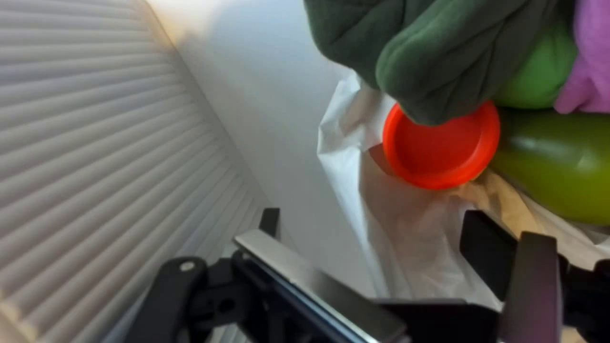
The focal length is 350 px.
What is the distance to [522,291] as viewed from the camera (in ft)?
0.297

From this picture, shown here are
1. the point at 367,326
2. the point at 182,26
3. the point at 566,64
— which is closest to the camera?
the point at 367,326

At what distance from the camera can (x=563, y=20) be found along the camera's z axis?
123 millimetres

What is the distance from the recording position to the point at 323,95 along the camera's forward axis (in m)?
0.217

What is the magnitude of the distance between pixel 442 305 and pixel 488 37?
83mm

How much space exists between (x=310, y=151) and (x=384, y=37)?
0.410ft

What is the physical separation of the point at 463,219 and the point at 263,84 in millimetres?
138

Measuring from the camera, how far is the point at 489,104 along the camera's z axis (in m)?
0.149

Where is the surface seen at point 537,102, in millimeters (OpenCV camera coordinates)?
(98, -30, 147)

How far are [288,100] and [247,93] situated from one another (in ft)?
0.087

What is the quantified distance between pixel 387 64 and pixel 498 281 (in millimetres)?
93

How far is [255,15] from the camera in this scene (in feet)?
0.664

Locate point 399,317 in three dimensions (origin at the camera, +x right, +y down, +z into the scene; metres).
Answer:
(0.023, 0.035, 0.086)

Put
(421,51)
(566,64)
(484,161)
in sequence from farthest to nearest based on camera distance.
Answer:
(484,161), (566,64), (421,51)

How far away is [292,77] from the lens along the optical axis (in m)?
0.215

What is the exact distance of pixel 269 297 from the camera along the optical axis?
94 millimetres

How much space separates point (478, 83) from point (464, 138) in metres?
0.040

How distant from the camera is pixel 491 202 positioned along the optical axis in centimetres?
18.4

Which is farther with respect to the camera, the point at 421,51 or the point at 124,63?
the point at 124,63

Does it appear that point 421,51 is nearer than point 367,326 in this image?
No

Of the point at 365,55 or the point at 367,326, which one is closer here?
the point at 367,326

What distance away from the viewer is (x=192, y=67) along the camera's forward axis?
0.729ft

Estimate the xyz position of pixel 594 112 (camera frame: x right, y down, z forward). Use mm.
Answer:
(124, -26, 150)
